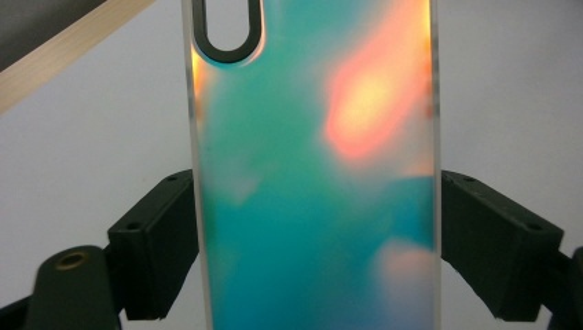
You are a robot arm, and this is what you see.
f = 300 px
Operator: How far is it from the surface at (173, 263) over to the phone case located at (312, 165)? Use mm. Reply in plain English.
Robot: The 3D distance between the surface at (173, 263) and the phone case located at (312, 165) comes to 44 mm.
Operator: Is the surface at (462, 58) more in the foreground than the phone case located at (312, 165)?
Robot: no
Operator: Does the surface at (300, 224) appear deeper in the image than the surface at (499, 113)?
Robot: no
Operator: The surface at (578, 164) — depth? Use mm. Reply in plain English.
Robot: The surface at (578, 164) is at a depth of 189 mm.
